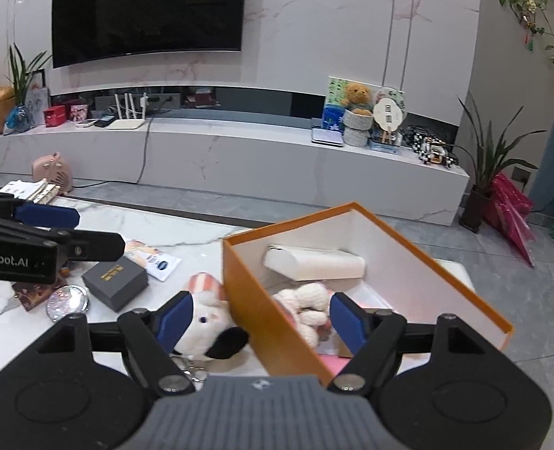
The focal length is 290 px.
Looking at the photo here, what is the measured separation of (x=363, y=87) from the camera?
1.274 meters

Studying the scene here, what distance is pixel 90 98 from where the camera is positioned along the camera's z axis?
1.503 m

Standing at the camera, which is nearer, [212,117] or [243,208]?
[243,208]

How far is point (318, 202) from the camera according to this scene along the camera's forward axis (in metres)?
1.441

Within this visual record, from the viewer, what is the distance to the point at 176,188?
1482mm

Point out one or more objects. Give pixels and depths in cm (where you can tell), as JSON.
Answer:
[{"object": "leaflet", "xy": [154, 260], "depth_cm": 44.0}, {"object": "pale knitted toy", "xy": [303, 304], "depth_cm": 32.9}, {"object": "glittery round mirror", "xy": [68, 301]}, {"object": "dark gift box", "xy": [115, 278], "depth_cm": 36.6}, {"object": "white case", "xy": [316, 262], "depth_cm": 36.8}]

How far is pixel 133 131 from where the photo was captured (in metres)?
1.323

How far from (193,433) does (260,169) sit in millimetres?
1372

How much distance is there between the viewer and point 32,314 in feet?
1.034

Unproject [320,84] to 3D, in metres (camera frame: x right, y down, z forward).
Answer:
(0.220, -0.699, 1.368)

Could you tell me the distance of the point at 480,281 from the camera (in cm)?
107.5

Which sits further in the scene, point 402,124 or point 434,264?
point 402,124

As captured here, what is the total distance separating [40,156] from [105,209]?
1.521m

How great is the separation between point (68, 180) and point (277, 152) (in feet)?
3.795

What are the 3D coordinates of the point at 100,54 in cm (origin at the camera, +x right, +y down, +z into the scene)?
(-95.5, -94.2, 123.0)

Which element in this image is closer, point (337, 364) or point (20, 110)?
point (337, 364)

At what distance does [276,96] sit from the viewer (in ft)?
4.742

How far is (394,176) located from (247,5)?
3.600ft
